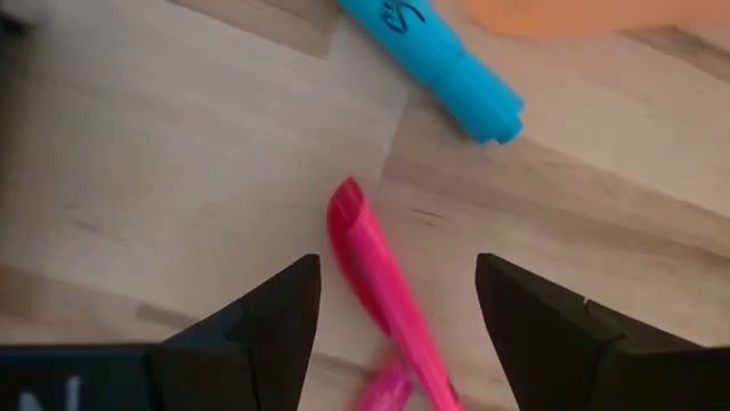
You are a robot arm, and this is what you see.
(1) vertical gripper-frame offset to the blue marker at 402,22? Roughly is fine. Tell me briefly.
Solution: Move 0.07 m up.
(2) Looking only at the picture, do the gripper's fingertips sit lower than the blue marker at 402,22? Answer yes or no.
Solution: Yes.
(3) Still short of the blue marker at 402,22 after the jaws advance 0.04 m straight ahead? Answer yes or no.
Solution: no
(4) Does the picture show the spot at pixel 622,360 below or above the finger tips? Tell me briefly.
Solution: In the picture, the spot at pixel 622,360 is below the finger tips.
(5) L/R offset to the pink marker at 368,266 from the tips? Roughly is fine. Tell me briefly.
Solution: 0.01 m to the left, approximately.
